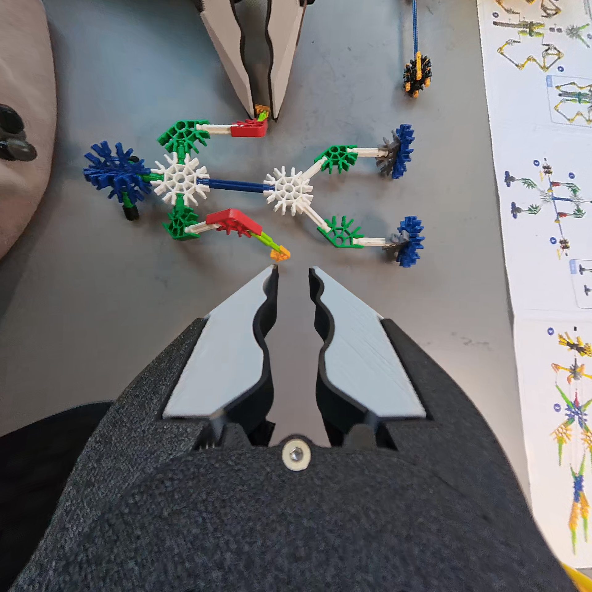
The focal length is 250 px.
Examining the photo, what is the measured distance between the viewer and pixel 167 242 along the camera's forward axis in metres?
0.189

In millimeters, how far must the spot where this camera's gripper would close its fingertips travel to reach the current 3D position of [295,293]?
44

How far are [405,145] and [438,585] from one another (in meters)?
0.230

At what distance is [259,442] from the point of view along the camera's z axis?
0.175 meters

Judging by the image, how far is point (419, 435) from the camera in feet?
0.195

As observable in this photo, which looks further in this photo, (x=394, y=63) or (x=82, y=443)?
(x=394, y=63)

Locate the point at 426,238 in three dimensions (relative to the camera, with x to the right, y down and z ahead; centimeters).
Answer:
(11.3, -4.9, 21.5)

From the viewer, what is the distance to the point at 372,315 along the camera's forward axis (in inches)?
3.85

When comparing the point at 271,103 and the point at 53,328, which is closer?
the point at 53,328

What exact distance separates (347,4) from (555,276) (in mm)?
323

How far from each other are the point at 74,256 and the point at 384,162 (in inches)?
9.82

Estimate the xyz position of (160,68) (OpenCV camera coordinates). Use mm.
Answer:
(-114, -192, 210)

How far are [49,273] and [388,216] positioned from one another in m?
0.263

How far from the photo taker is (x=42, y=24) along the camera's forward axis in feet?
0.621

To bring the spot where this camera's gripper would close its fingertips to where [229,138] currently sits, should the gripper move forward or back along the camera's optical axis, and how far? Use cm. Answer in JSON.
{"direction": "forward", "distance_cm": 5.5}

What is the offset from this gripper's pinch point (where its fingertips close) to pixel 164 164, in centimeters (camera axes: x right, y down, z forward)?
(-10.5, -9.0, 4.5)

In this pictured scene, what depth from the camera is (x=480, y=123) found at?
0.239m

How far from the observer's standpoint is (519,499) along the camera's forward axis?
0.049 meters

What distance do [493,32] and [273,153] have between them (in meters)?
0.274

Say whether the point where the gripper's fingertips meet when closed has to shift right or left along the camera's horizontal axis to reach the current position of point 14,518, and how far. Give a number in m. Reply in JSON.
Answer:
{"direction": "left", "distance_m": 0.153}

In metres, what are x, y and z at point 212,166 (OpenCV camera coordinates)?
(-0.068, -0.106, 0.203)

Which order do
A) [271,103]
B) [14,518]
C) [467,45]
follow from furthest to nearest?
[467,45]
[271,103]
[14,518]

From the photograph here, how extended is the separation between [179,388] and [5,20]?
0.912 feet

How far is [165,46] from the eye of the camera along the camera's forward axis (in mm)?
213

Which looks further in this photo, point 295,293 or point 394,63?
point 394,63

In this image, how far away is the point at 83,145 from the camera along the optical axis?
0.193 metres

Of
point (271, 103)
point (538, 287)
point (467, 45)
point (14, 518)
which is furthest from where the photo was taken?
point (467, 45)
